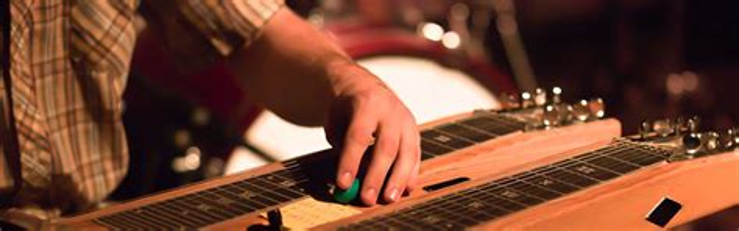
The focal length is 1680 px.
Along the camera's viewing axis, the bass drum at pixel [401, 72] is 306.1 centimeters out.
